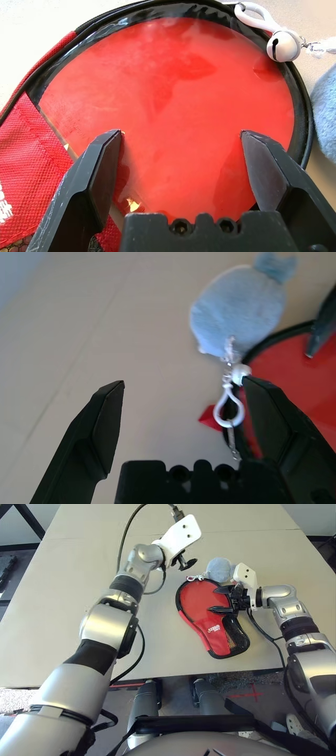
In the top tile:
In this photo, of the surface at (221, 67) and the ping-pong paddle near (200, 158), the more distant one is the surface at (221, 67).
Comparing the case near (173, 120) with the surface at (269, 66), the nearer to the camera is the case near (173, 120).
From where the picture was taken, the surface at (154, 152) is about 0.120 metres away.
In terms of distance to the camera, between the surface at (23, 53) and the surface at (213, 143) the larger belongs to the surface at (23, 53).
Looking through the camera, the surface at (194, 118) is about 0.127 metres away.
